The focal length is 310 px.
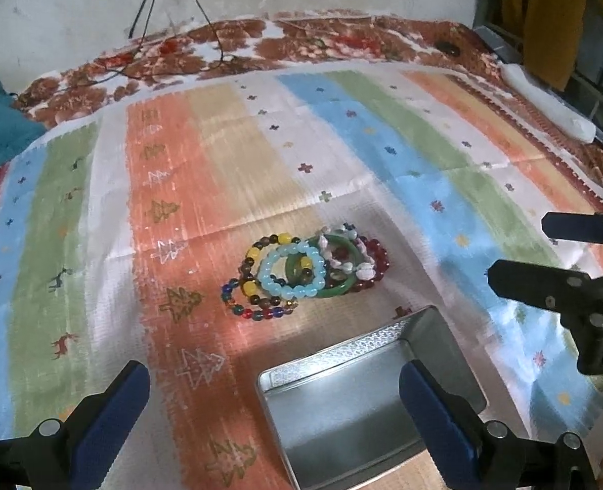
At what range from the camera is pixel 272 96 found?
0.540m

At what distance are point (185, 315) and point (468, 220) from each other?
14.14 inches

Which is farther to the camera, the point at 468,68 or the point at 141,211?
the point at 468,68

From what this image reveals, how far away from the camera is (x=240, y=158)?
0.415m

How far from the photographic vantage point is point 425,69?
0.756 meters

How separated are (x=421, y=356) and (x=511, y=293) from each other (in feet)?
0.460

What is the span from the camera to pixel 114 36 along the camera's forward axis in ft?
2.098

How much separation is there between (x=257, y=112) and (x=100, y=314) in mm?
402

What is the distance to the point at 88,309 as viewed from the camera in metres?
0.258

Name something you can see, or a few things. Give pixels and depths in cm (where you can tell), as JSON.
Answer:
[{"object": "open metal tin", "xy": [350, 420], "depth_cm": 21.7}, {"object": "overlapping bracelets", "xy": [310, 276]}, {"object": "striped cloth", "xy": [77, 228], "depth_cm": 32.4}]

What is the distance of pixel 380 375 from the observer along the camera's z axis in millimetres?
240

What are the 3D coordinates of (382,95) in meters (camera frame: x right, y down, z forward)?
(0.174, -0.316, 0.588)

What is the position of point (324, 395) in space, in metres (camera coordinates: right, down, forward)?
(0.020, 0.119, 0.228)

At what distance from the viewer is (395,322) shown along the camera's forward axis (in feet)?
0.676

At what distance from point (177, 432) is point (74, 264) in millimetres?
231

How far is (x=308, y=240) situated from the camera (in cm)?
33.2

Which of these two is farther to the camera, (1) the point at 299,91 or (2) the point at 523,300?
(1) the point at 299,91

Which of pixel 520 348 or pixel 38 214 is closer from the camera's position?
pixel 520 348
